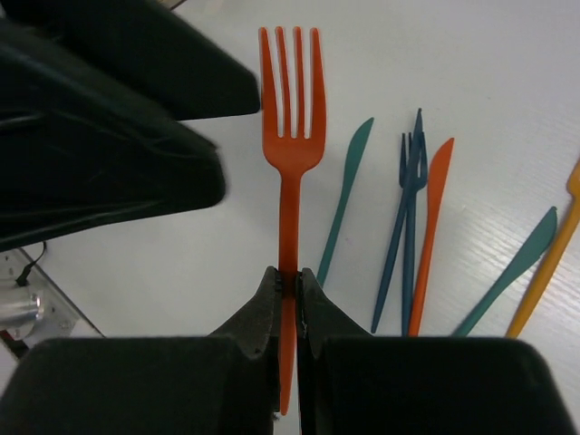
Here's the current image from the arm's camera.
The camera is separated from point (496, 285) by 0.269 meters.
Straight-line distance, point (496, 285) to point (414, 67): 0.189 meters.
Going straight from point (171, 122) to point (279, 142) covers 0.059 meters.
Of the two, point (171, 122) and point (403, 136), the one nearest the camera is point (171, 122).
